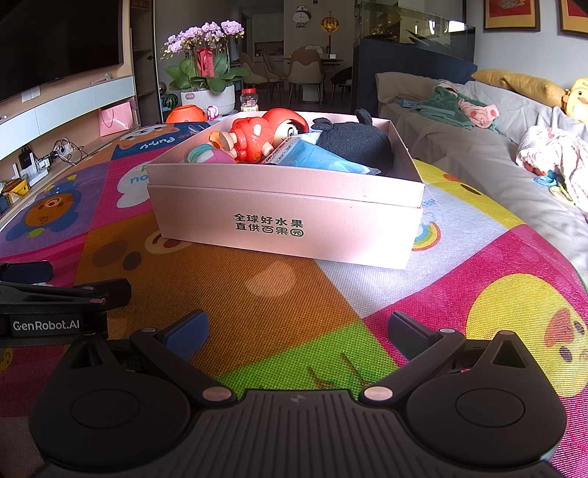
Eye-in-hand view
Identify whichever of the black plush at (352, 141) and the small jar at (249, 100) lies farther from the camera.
The small jar.

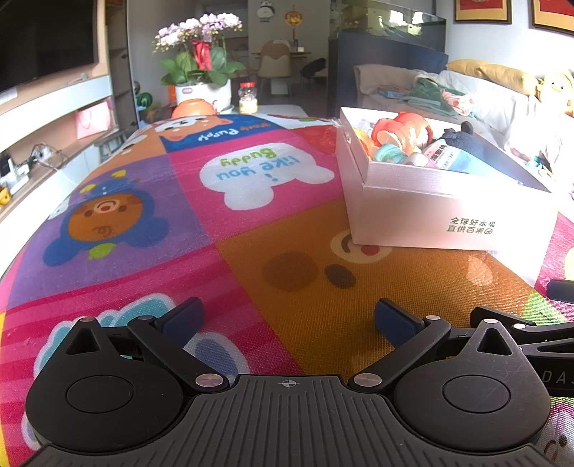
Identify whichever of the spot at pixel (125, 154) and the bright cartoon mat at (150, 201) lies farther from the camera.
The spot at pixel (125, 154).

